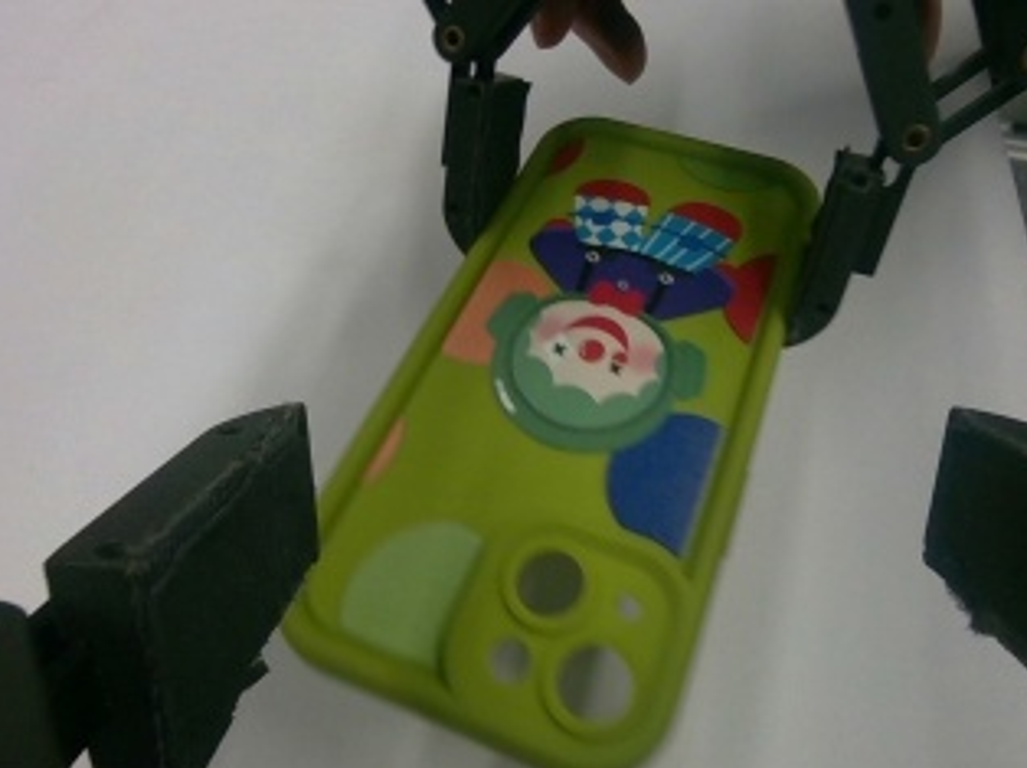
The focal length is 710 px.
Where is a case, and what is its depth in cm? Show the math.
Location: (570, 442)
Opposite edges: (390, 379), (739, 490)
Span in pixels = √((739 - 390)² + (490 - 379)²) = 366 px
True span ≈ 6.9 cm
Depth = focal length × true span / span in pixels = 710 × 6.9 / 366 = 13.4 cm
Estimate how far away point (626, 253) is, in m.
0.15
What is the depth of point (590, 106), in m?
0.29
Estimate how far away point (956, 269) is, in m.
0.25
